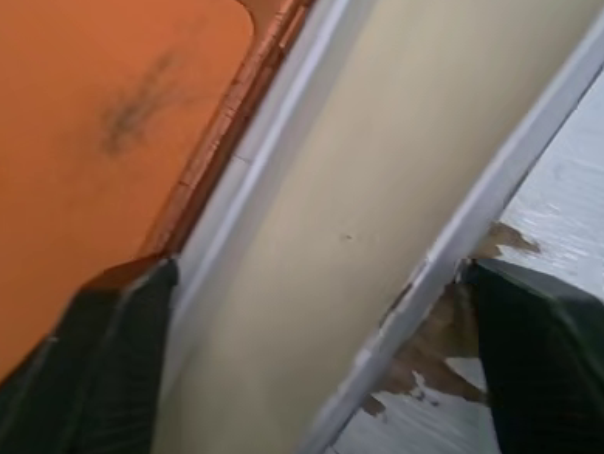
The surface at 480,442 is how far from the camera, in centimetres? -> The camera is 9.5 centimetres from the surface at 480,442.
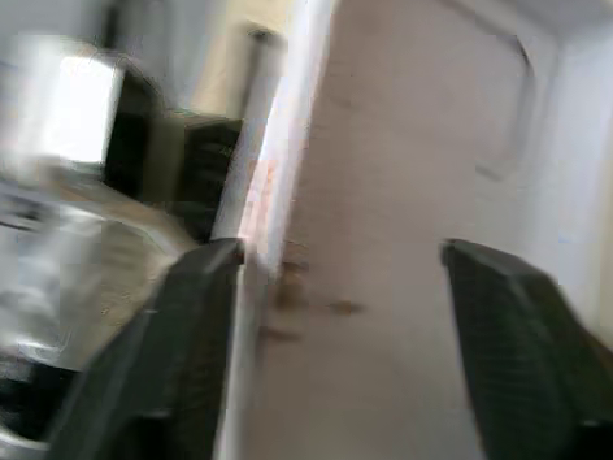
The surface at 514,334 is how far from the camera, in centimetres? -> The camera is 6.9 centimetres from the surface at 514,334.
